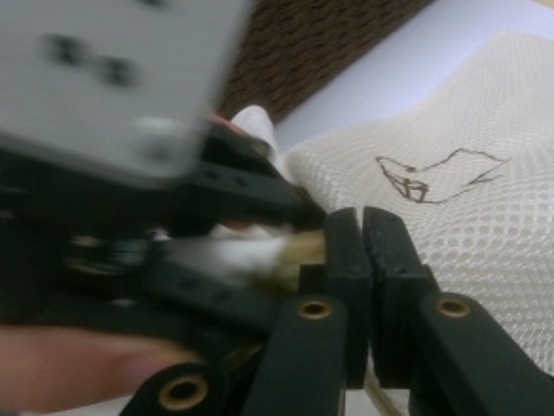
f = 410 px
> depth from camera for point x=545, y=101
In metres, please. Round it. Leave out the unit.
0.29
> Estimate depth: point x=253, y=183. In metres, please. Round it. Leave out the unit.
0.15
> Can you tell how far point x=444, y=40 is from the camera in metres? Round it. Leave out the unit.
0.35
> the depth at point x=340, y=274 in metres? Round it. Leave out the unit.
0.08
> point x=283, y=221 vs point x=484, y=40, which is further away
point x=484, y=40
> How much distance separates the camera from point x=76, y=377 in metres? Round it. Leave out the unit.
0.11
